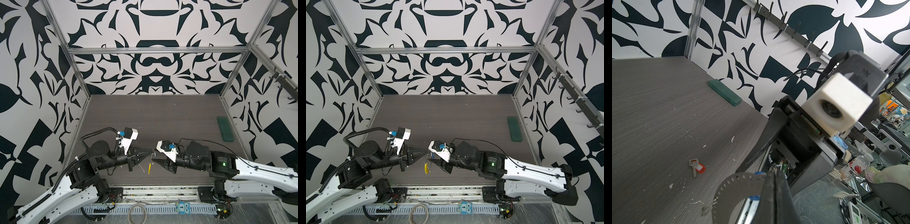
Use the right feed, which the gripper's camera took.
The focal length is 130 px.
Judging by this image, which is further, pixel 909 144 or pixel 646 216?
pixel 909 144

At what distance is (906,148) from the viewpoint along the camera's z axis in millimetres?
386

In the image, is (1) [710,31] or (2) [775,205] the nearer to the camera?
(2) [775,205]

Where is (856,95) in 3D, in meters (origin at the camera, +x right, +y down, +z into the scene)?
(0.063, -0.010, 0.075)

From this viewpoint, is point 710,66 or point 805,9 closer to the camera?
point 805,9

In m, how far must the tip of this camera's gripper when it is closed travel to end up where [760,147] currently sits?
0.039

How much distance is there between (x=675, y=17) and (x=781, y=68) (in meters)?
0.603

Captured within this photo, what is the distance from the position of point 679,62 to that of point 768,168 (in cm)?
72.8

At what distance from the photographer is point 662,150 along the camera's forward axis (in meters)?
0.407

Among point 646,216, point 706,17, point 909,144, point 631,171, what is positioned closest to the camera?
point 646,216

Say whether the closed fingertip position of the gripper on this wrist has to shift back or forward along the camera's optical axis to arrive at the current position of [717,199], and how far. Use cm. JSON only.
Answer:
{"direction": "forward", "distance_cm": 4.1}

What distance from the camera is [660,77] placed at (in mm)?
610

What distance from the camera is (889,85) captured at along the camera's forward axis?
42.4cm

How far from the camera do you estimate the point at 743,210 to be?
1.276 feet

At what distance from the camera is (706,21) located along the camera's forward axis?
0.756 m

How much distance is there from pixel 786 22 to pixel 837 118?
0.669 meters

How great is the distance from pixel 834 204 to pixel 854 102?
0.673 meters

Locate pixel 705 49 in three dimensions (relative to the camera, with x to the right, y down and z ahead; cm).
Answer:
(-34.9, -37.4, 82.7)

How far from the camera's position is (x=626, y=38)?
0.577 m

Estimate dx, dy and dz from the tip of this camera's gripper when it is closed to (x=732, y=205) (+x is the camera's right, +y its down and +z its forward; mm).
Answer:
(-38, 40, 38)

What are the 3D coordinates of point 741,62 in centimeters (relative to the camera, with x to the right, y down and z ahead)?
(-11.7, -28.7, 77.9)

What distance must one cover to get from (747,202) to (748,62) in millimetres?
653

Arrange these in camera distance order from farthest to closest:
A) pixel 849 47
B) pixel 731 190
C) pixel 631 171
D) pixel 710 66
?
pixel 710 66
pixel 849 47
pixel 631 171
pixel 731 190

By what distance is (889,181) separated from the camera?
954 mm

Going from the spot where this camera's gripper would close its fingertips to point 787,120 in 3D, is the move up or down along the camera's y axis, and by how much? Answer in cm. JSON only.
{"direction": "up", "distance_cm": 3.8}

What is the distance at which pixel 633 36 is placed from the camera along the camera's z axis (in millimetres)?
592

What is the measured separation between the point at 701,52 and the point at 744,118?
1.695 ft
